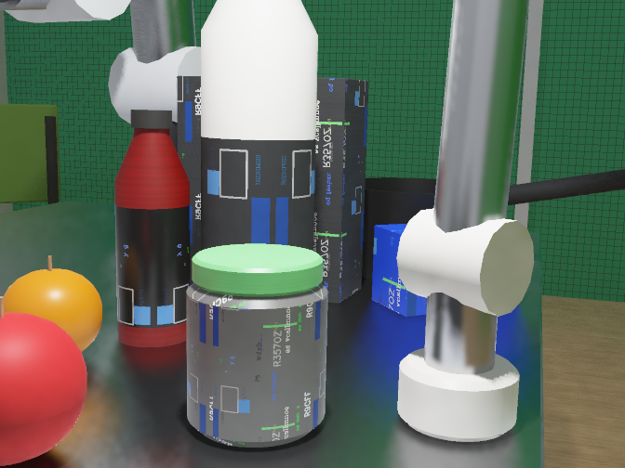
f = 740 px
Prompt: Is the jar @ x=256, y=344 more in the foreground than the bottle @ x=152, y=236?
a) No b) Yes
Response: b) Yes

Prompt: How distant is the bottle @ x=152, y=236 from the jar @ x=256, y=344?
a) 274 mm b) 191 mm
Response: b) 191 mm

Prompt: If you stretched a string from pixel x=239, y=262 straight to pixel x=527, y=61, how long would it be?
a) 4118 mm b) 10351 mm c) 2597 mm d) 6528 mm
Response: c) 2597 mm

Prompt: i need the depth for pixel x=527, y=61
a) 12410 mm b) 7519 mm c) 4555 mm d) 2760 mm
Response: d) 2760 mm

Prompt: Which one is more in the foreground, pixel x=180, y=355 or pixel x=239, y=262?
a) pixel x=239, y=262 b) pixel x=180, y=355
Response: a) pixel x=239, y=262

